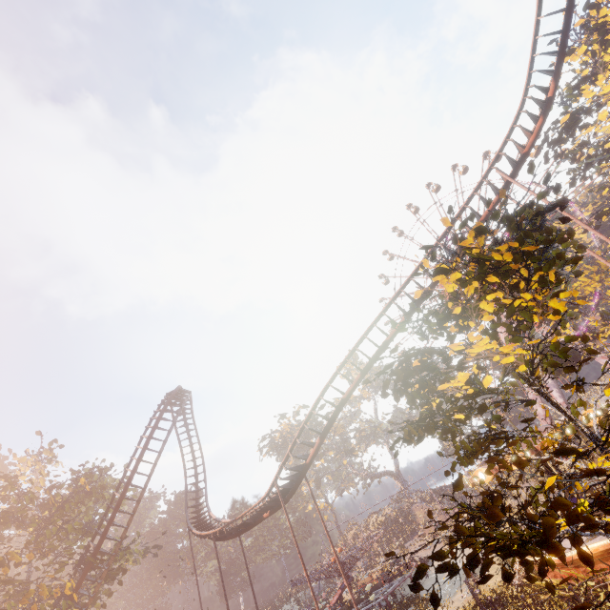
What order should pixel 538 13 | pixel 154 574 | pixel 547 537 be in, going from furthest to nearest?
1. pixel 154 574
2. pixel 538 13
3. pixel 547 537

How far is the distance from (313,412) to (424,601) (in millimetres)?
14887

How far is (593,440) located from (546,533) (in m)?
2.11

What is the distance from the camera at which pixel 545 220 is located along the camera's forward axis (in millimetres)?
5262

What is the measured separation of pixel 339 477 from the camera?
7794 cm

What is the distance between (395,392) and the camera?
5.21 m

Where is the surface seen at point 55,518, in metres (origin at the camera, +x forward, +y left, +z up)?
(22.97, 18.77, -16.11)

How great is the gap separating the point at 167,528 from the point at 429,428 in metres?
87.9

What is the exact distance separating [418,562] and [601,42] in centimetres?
5125

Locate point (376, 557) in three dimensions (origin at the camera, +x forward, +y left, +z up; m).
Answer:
(46.16, -10.89, -38.15)

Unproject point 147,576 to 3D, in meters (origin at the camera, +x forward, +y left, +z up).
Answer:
(63.66, 32.92, -56.59)

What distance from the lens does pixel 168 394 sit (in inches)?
1248

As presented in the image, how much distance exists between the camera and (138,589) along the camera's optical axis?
74.6 m

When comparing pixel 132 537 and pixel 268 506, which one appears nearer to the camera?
pixel 268 506

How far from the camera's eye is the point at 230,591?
55125 millimetres

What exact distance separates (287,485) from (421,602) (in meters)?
11.3

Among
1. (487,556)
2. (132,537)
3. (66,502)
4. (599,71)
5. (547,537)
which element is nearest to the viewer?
(547,537)

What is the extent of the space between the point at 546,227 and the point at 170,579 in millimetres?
85502

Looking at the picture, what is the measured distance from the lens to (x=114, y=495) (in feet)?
80.5

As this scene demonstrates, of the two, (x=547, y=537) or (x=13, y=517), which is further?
(x=13, y=517)

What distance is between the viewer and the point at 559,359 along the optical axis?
2988cm

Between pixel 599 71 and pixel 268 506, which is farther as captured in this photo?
pixel 599 71

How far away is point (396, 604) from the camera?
71.3 ft
